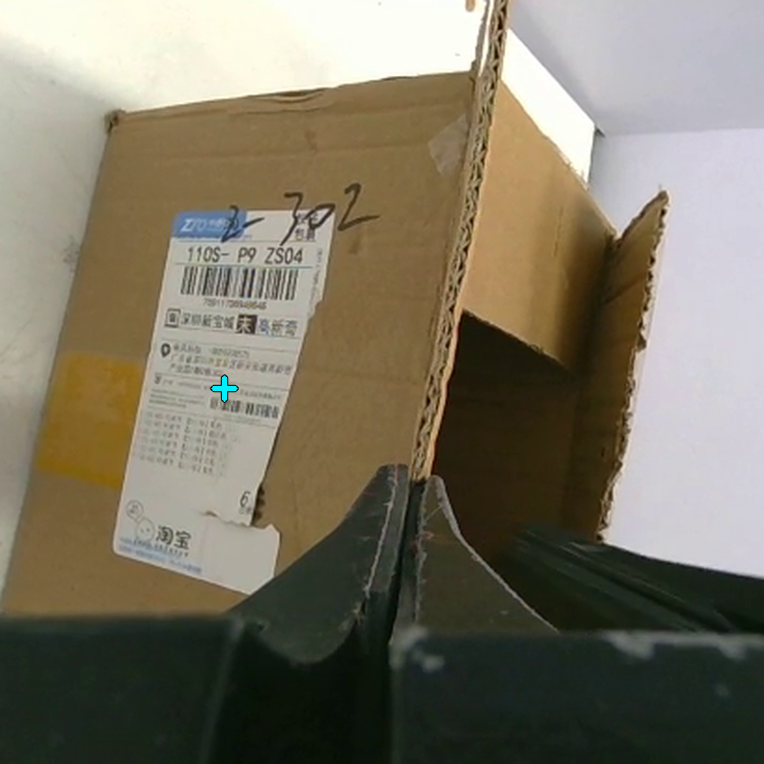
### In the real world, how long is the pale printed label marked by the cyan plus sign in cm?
12.6

